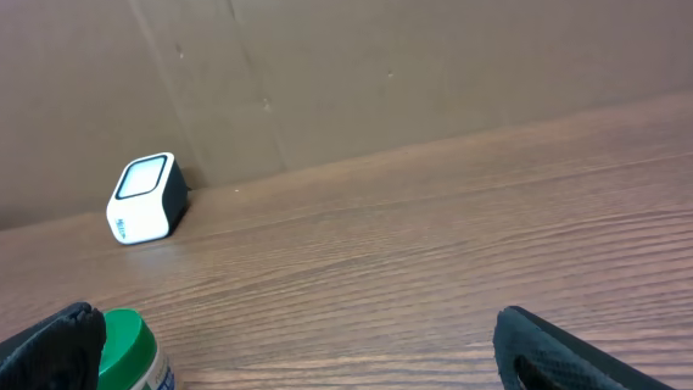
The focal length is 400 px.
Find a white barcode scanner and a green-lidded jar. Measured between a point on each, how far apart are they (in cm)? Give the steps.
White barcode scanner: at (146, 205), depth ≈ 54.7 cm
Green-lidded jar: at (135, 372), depth ≈ 25.4 cm
Offset in the image plane ≈ 14.3 cm
Depth offset = 54.7 - 25.4 = 29.3 cm
Straight-line distance = √(offset in the image plane² + depth offset²) = √(14.3² + 29.3²) = 32.6 cm
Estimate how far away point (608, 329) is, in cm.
26.4
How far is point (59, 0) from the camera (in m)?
0.59
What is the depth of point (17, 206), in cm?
80.5
